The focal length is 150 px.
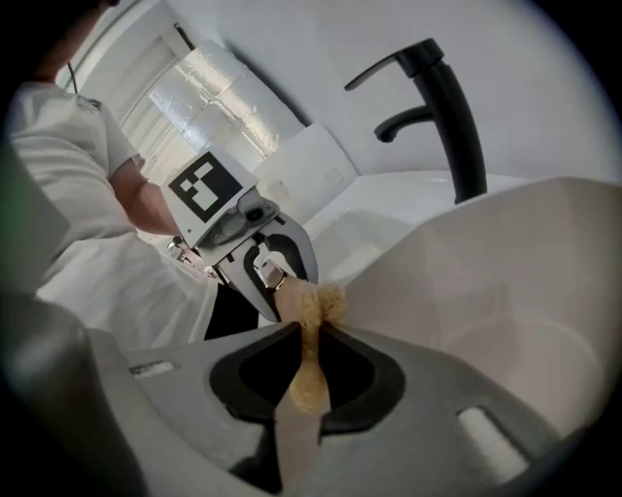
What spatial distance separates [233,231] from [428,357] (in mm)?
172

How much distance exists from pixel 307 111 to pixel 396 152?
1.178 feet

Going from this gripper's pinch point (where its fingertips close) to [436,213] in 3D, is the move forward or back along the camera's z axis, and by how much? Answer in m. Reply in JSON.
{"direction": "forward", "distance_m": 0.052}

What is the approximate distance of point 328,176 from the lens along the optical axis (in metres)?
0.449

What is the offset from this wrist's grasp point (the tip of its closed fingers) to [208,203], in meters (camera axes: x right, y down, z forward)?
(-0.088, -0.094, 0.009)

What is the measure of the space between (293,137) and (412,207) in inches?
16.90

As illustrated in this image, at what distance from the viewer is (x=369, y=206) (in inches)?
11.11

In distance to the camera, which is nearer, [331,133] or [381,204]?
[381,204]

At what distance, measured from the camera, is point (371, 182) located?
34.1cm

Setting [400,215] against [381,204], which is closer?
[400,215]

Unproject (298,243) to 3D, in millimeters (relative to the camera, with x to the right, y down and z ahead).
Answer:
(-15, -6, 170)

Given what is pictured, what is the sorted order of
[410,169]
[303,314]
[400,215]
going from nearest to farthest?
1. [303,314]
2. [400,215]
3. [410,169]

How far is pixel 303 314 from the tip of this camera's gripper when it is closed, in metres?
0.002

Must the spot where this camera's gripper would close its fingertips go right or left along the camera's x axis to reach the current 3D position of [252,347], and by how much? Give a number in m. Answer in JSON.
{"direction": "left", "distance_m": 0.022}

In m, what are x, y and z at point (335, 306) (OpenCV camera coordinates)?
(0.019, 0.048, 0.114)

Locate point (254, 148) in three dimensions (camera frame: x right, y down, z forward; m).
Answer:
(-0.209, -0.363, 0.451)

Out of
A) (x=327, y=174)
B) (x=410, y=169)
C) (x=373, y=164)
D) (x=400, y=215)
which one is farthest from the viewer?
(x=327, y=174)

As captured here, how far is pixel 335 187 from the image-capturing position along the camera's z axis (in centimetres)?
46.2

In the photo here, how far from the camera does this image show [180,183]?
0.105m

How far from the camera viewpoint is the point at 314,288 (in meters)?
0.116

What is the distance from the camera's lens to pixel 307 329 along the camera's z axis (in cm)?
10.4

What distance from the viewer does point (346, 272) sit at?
34.5 cm

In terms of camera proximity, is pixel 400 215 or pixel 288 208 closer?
pixel 400 215

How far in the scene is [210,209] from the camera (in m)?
0.116

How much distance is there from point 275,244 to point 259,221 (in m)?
0.040

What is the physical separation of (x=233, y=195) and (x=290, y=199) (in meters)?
0.355

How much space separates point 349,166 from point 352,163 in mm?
15
